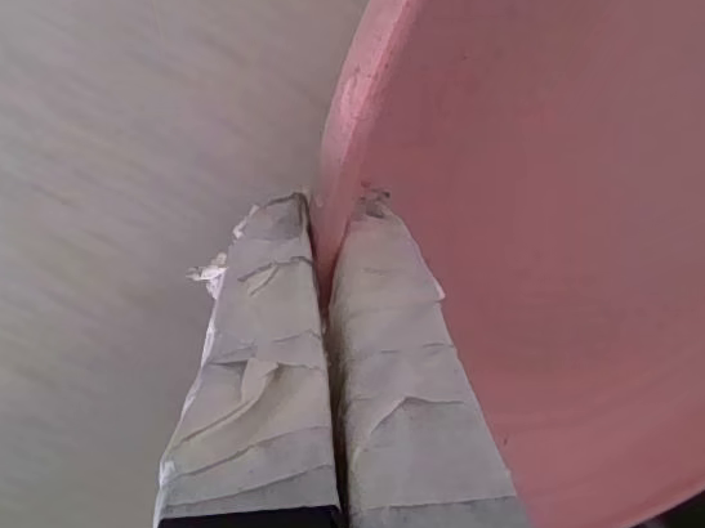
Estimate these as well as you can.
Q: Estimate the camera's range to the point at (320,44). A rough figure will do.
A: Approximately 19 cm.
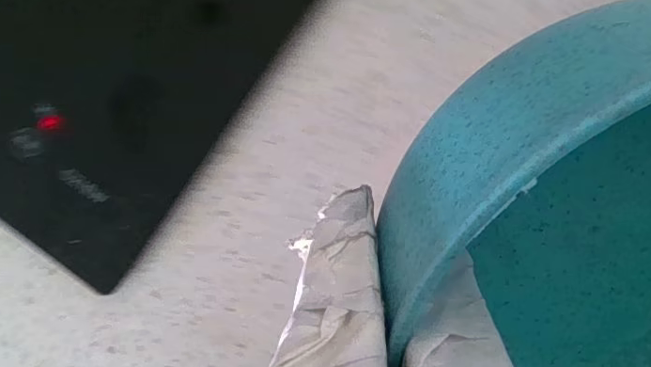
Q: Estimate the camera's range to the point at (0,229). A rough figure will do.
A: Approximately 30 cm.
